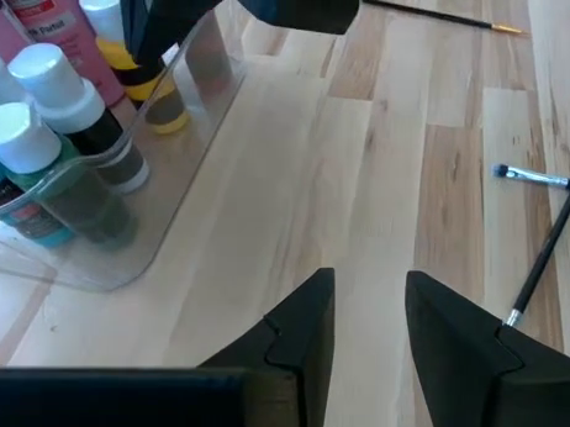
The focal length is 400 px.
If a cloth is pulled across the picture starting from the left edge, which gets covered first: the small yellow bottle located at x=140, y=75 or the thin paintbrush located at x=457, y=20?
The small yellow bottle

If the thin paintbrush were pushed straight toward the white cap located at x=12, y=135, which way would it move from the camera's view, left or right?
Left

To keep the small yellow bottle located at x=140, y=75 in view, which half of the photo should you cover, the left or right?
Right

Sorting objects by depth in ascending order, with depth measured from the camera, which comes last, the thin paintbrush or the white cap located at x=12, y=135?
The thin paintbrush

